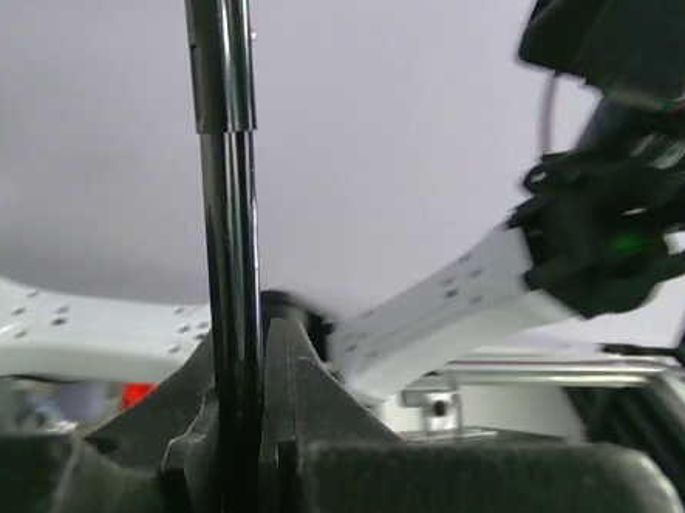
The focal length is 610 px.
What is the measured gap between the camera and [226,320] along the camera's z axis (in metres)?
0.09

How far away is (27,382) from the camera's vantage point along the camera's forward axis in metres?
0.86

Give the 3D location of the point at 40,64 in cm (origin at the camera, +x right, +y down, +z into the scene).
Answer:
(-32.6, -20.9, 62.5)

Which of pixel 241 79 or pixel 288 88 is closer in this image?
pixel 241 79

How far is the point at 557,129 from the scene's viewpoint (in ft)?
2.33

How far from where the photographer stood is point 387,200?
0.74 m

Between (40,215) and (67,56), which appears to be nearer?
(67,56)

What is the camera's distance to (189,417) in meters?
0.08

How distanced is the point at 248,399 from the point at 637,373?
2.939 feet

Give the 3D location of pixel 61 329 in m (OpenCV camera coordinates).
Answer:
(-0.200, 0.052, 0.414)

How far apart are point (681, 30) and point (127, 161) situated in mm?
597

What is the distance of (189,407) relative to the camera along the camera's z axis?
0.09 metres

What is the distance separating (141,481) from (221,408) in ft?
0.15

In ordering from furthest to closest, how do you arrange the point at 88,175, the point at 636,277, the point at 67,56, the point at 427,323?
the point at 88,175, the point at 67,56, the point at 427,323, the point at 636,277

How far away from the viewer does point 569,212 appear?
0.35m

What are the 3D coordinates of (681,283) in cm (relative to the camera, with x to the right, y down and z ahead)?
(44.0, 3.5, 82.8)

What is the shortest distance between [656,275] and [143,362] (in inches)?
12.93

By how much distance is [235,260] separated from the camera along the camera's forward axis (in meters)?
0.09

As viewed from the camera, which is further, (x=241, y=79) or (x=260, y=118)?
(x=260, y=118)

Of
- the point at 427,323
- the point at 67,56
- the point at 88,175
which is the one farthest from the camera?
the point at 88,175

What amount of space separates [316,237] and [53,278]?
35.1 centimetres

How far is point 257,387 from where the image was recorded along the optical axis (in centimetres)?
9.2

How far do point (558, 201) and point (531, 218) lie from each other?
0.03m
